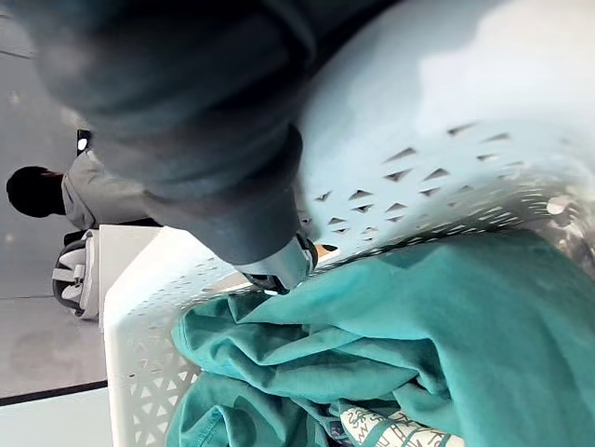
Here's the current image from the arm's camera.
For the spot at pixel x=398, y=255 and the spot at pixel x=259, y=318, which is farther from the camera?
The spot at pixel x=259, y=318, by depth.
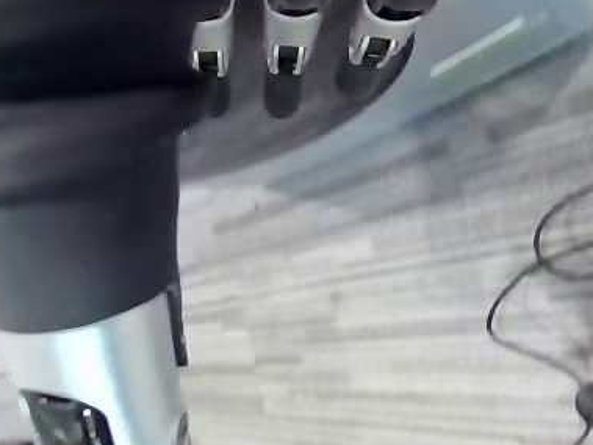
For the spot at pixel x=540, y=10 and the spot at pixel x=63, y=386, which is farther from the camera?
The spot at pixel x=540, y=10, by depth.
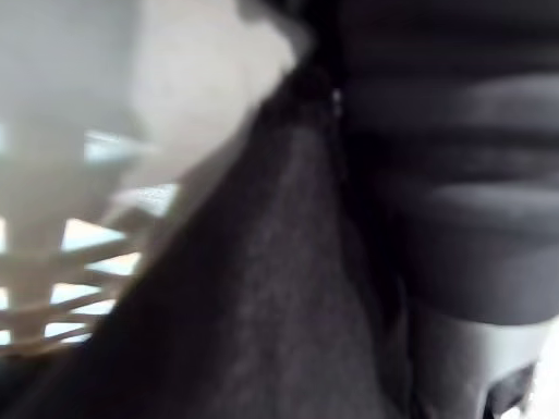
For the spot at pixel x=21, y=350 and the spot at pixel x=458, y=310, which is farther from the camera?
The spot at pixel x=21, y=350, by depth.
